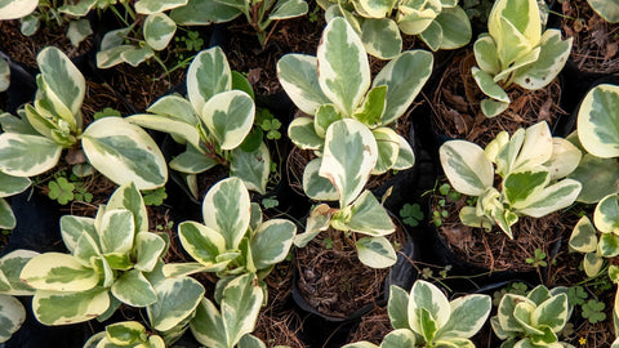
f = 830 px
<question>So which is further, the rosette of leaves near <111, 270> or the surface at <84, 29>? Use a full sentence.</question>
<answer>Of the rosette of leaves near <111, 270> and the surface at <84, 29>, the one farther from the camera is the surface at <84, 29>.</answer>
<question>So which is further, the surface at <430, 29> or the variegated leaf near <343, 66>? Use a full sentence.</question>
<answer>Of the surface at <430, 29> and the variegated leaf near <343, 66>, the one farther from the camera is the surface at <430, 29>.</answer>
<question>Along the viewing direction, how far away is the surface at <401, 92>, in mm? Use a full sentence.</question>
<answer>Looking through the camera, the surface at <401, 92> is about 633mm away.</answer>
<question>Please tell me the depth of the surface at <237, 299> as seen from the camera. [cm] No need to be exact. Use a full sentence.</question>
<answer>The camera sees the surface at <237, 299> at a depth of 61cm.</answer>
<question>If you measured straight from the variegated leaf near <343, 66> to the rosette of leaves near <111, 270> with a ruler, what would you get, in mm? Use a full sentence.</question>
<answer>The distance from the variegated leaf near <343, 66> to the rosette of leaves near <111, 270> is 226mm.</answer>
